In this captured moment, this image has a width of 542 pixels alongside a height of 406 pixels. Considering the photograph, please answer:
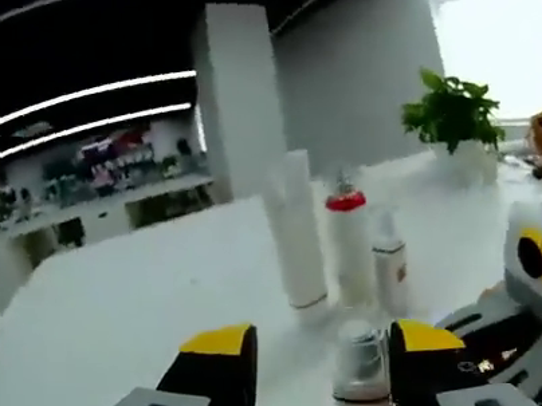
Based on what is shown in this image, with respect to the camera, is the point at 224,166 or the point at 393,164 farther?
the point at 224,166

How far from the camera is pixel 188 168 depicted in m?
4.37

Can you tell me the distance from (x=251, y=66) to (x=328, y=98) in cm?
105.1

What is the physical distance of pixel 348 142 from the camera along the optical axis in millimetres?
3162

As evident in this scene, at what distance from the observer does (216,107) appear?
275.4cm

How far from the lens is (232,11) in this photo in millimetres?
2590

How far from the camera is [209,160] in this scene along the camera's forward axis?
3.26m

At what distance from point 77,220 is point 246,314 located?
2329mm

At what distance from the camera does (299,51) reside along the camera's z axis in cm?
350.3

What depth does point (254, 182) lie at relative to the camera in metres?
2.99

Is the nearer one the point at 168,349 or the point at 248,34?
the point at 168,349

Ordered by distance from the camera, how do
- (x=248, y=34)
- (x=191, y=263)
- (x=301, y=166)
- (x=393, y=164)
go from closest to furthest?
1. (x=301, y=166)
2. (x=191, y=263)
3. (x=393, y=164)
4. (x=248, y=34)

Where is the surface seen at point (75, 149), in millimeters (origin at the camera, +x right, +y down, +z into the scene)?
(-3443, -879, 4034)

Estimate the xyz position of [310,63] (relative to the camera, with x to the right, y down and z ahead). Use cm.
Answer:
(46.9, -182.3, 337.8)

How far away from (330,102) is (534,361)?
346.9 cm

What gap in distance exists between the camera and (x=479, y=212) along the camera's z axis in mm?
488

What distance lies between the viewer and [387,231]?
0.26 metres

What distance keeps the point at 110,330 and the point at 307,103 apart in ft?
12.13

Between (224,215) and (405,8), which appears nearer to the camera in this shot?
(224,215)

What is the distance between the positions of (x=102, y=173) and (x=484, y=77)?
17.525 feet

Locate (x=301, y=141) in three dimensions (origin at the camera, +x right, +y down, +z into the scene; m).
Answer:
(0.417, -0.871, 3.942)

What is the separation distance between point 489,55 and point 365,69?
1354 millimetres

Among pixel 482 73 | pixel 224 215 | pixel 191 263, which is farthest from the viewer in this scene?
pixel 482 73
